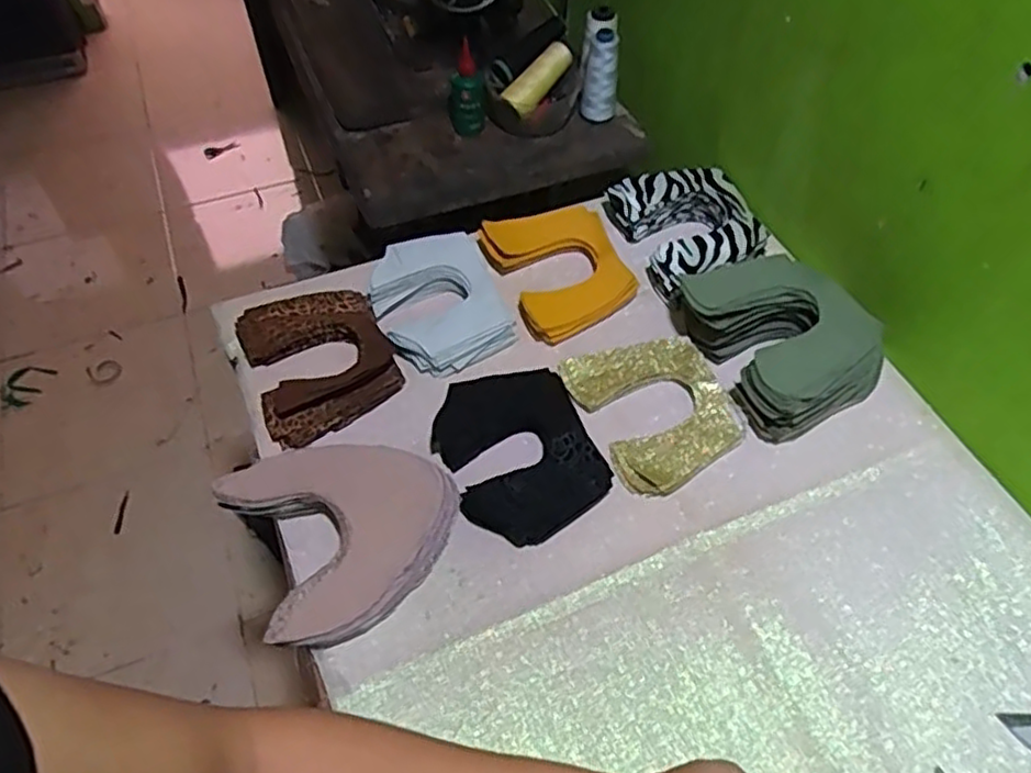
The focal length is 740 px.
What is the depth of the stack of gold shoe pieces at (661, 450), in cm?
69.7
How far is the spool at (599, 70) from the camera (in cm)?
95.4
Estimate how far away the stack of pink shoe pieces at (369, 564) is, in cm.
61.4
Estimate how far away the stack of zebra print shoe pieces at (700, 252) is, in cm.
81.1
